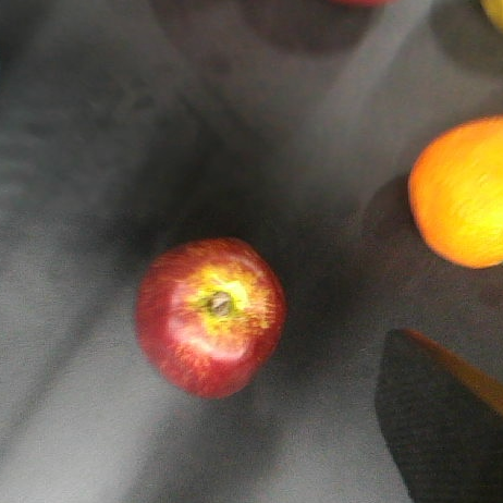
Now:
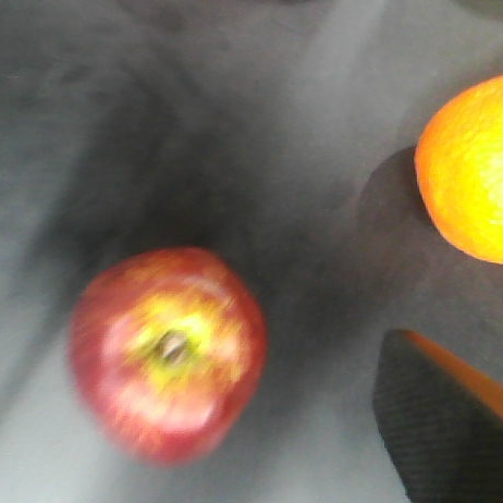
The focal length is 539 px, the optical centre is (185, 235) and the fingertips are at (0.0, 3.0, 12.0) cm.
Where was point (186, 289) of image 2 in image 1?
[231, 262]
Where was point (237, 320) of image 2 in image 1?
[267, 287]
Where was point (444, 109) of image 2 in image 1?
[432, 144]
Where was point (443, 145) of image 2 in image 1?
[429, 172]
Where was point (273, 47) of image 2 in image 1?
[301, 89]
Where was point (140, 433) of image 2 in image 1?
[196, 359]
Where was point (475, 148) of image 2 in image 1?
[451, 175]
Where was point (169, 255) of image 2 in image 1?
[218, 240]
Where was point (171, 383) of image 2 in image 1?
[218, 327]
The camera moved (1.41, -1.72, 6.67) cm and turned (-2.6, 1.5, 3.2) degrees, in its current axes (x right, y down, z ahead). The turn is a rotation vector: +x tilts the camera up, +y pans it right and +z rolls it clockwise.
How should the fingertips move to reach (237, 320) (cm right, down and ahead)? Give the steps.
Match in image 1: (267, 287)
Lens distortion: small
With the camera's turn undone = (267, 287) rotated by (2.6, -1.5, -3.2) degrees = (254, 258)
Shift in y = 258 - 320 = -62 px
Pixels from centre = 258 - 235 = 23 px
Depth = (focal length * move down - pixels from centre * move ahead) / shift = (539 * (-1.72) - 23 * 6.67) / (-62) = (-927.08 - 153.41) / (-62) = -1080.49 / (-62) = 17.4 cm
Right of the camera = (x - centre x) * depth / focal length = (237 - 185) * 17.4 / 539 = 1.7 cm
Down from the camera = (y - centre y) * depth / focal length = (320 - 235) * 17.4 / 539 = 2.7 cm
From the fingertips = (right, down, depth) - fingertips = (1.7, 2.7, 17.4) - (0.0, 3.0, 12.0) = (1.7, -0.3, 5.4) cm
Is that point where the fingertips would close? no
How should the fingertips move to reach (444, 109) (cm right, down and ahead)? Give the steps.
Match in image 1: (432, 144)
Lens distortion: small
With the camera's turn undone = (432, 144) rotated by (2.6, -1.5, -3.2) degrees = (411, 107)
Shift in x = 411 - 444 = -33 px
Pixels from centre = 411 - 185 = 226 px
Depth = (focal length * move right - pixels from centre * move ahead) / shift = (539 * 1.41 - 226 * 6.67) / (-33) = (759.99 - 1507.42) / (-33) = -747.43 / (-33) = 22.6 cm
Right of the camera = (x - centre x) * depth / focal length = (444 - 185) * 22.6 / 539 = 10.9 cm
Down from the camera = (y - centre y) * depth / focal length = (109 - 235) * 22.6 / 539 = -5.3 cm
From the fingertips = (right, down, depth) - fingertips = (10.9, -5.3, 22.6) - (0.0, 3.0, 12.0) = (10.9, -8.3, 10.6) cm
Is that point where the fingertips would close? no
